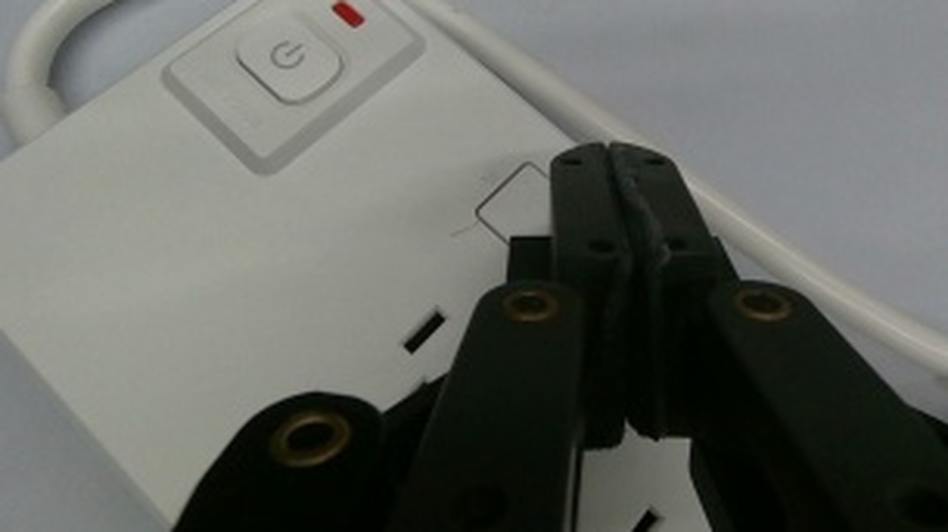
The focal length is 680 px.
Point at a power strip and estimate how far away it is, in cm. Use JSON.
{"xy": [228, 253], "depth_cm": 10.7}
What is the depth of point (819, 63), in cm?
16.5
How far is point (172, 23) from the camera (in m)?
0.149
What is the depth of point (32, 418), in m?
0.117
